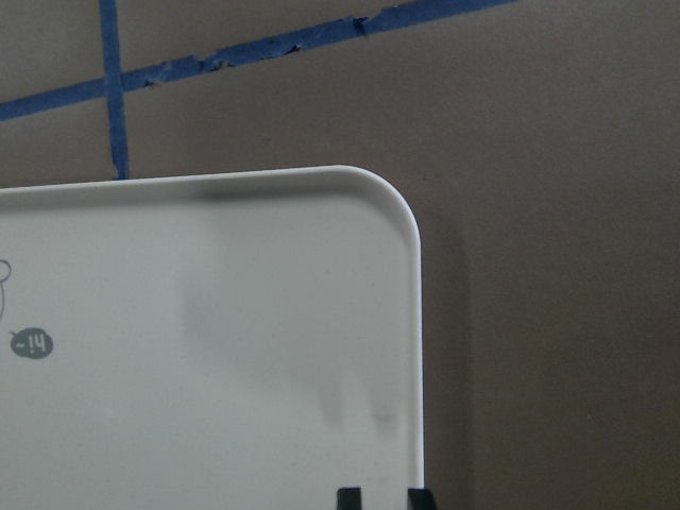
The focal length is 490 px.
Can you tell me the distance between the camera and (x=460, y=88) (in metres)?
0.201

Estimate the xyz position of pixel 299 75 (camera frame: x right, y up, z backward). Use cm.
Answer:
(-1.9, 8.0, -22.1)

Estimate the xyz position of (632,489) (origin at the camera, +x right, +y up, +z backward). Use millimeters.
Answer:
(108, -87, -181)

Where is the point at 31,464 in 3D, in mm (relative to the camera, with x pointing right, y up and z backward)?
(-160, -109, -252)

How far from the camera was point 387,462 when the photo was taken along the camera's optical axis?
20.4 centimetres

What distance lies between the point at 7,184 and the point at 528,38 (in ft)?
0.883

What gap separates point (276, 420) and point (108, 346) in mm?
94

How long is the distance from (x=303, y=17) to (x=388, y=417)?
0.179m

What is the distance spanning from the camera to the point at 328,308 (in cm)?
21.3

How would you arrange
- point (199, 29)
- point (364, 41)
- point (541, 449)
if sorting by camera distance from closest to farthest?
point (541, 449), point (364, 41), point (199, 29)

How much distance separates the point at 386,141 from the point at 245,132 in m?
0.066

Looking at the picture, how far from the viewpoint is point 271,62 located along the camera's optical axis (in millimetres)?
225

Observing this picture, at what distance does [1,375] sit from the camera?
260 mm

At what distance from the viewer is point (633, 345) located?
0.596 feet

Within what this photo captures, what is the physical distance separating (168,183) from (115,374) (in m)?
0.098

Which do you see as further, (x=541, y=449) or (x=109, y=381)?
(x=109, y=381)

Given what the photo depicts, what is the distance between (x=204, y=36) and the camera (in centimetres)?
23.5

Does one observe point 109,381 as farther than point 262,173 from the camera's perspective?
Yes

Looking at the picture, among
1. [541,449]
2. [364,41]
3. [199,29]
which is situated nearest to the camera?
[541,449]

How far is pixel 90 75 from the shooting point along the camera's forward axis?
0.252 meters

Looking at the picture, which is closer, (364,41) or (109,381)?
(364,41)

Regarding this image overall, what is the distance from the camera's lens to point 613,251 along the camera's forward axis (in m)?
0.184

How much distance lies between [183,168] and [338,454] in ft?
0.489
